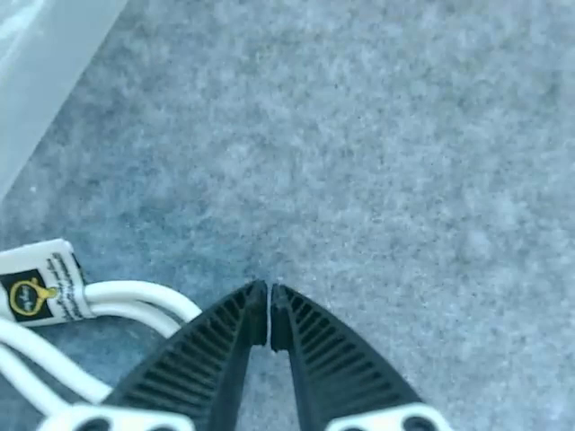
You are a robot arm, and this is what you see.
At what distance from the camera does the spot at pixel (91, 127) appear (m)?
Its depth is about 0.144 meters.
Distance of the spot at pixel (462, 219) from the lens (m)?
Its depth is about 0.135 meters.
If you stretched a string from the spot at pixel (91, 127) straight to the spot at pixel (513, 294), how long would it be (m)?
Close to 0.154 meters.
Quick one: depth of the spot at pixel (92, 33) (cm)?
About 14.9 centimeters from the camera.
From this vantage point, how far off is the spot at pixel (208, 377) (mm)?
That's 90 millimeters.
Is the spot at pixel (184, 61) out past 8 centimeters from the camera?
Yes
